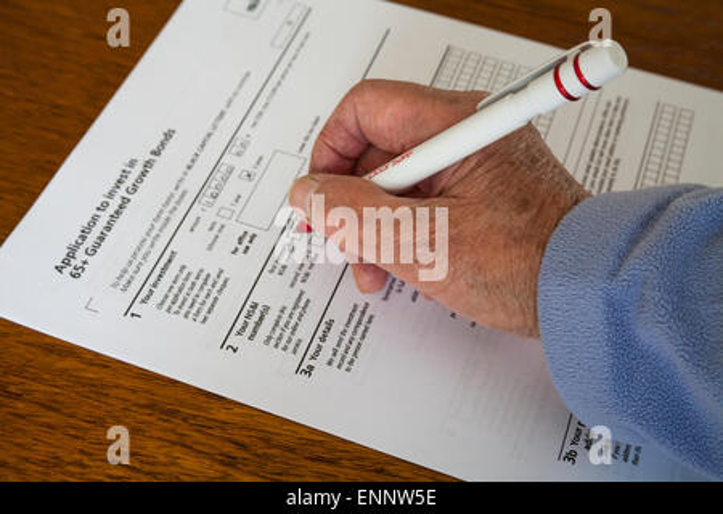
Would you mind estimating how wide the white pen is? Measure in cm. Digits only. 1.2
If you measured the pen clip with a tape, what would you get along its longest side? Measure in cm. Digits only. 4.7
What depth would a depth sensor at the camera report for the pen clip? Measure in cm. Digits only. 35.6
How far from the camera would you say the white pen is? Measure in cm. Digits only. 35.9
